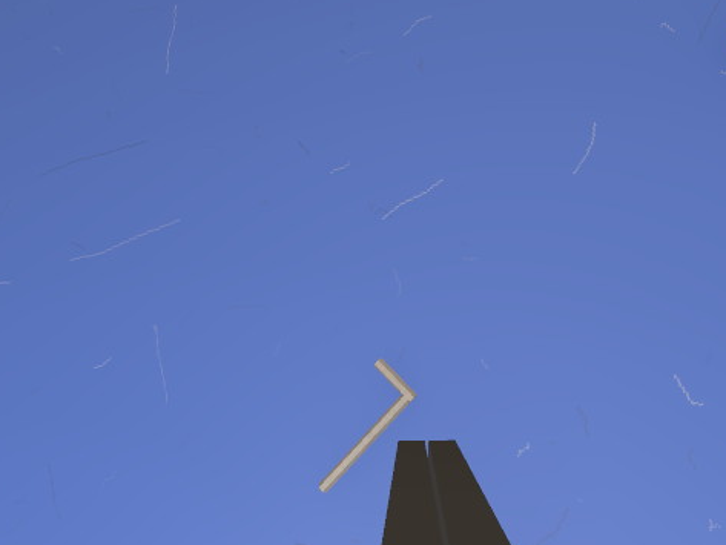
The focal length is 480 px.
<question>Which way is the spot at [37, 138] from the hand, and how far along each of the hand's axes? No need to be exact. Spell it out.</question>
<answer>Fifteen centimetres left, nine centimetres up, nine centimetres forward</answer>
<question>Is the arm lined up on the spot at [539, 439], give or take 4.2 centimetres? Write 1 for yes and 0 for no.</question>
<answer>1</answer>
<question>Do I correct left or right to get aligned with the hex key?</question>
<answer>Left</answer>
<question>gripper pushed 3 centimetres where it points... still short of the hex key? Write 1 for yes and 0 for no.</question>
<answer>0</answer>
